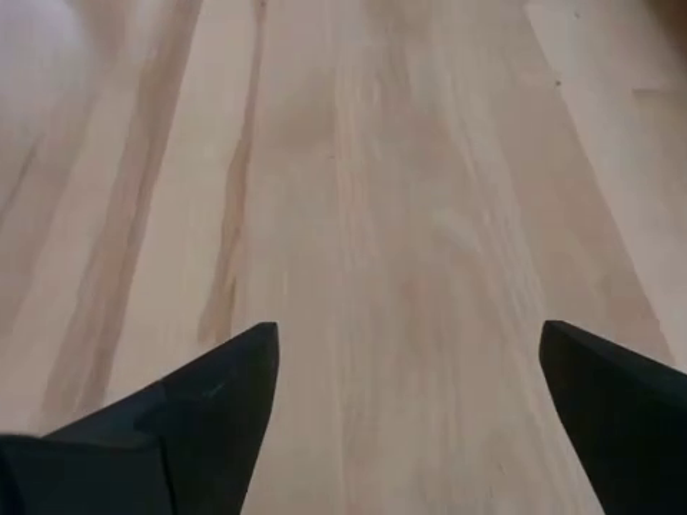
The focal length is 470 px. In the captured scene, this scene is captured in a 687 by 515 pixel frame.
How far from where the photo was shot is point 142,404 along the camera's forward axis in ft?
0.219

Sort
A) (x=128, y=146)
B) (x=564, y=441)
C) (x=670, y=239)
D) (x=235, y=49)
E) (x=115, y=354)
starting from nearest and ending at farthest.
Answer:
(x=564, y=441)
(x=115, y=354)
(x=670, y=239)
(x=128, y=146)
(x=235, y=49)

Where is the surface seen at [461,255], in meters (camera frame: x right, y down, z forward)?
(0.056, -0.001, 0.218)

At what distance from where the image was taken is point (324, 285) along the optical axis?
0.211 metres

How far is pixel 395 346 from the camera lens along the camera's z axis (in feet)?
0.639

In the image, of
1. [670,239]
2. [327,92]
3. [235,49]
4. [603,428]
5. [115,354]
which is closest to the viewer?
[603,428]

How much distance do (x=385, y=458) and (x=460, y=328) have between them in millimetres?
63

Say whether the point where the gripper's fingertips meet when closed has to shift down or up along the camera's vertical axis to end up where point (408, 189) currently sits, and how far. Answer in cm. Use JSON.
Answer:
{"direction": "up", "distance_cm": 5.4}

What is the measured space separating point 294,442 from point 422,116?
0.192 metres

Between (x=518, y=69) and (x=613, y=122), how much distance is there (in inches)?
2.67

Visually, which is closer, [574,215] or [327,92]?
[574,215]

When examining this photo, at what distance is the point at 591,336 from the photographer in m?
0.092

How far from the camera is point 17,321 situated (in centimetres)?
20.3

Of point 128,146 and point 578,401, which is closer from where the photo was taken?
point 578,401

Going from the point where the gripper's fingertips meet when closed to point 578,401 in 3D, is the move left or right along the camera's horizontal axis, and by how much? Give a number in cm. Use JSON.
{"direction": "right", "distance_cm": 3.0}

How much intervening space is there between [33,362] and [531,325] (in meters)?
0.209

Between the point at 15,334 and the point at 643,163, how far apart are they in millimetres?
320

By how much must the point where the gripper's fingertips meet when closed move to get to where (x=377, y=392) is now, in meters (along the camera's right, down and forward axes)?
(-0.002, 0.035, 0.076)

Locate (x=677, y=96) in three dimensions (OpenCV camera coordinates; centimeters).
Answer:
(20.9, -10.1, 27.8)

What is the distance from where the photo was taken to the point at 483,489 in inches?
6.47

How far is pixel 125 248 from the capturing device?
0.732ft

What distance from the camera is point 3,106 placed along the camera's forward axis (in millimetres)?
278

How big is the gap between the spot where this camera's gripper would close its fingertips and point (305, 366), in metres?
0.092

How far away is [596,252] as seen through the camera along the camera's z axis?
21.8 cm

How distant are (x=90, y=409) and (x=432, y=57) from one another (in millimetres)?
273

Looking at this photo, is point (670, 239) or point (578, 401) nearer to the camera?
point (578, 401)

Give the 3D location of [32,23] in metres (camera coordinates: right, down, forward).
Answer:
(-0.211, -0.159, 0.323)
